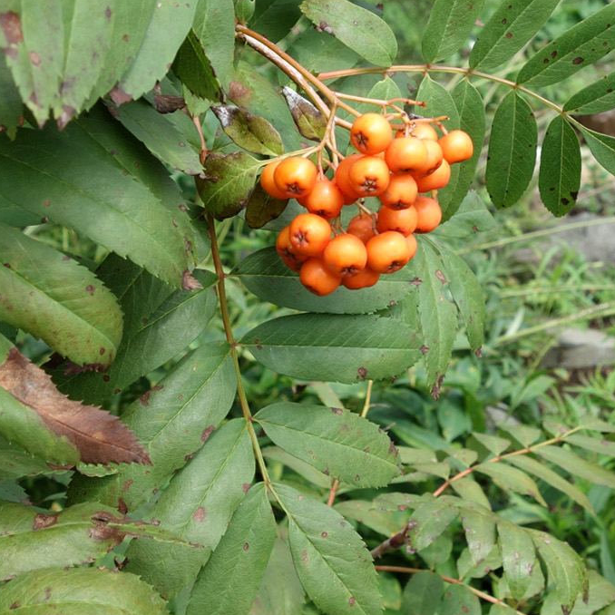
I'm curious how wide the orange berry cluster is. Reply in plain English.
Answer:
Around 0.042 m, I'd say.
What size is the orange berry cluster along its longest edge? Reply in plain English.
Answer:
around 0.062 m
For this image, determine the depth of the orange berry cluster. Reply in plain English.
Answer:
0.317 m or so.
